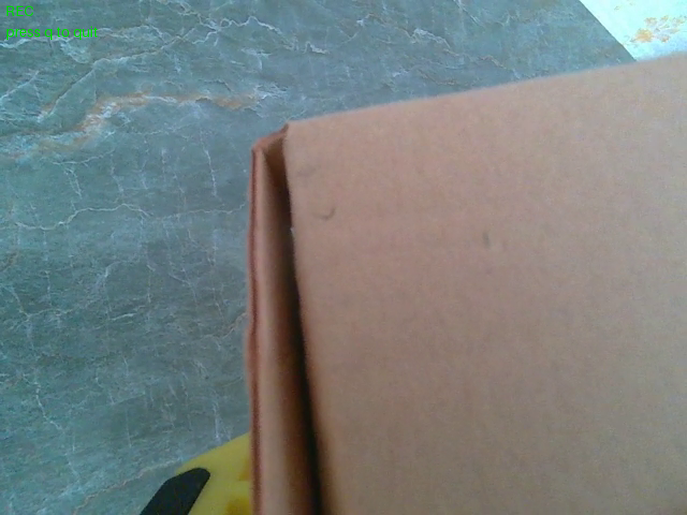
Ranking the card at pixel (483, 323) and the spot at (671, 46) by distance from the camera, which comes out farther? spot at (671, 46)
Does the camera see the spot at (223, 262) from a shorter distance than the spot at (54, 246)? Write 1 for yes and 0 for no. 0
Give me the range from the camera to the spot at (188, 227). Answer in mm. 193
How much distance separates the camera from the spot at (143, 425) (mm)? 178
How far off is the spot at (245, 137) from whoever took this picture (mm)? 211
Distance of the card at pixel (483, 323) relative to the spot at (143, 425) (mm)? 174
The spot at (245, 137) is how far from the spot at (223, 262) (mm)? 64
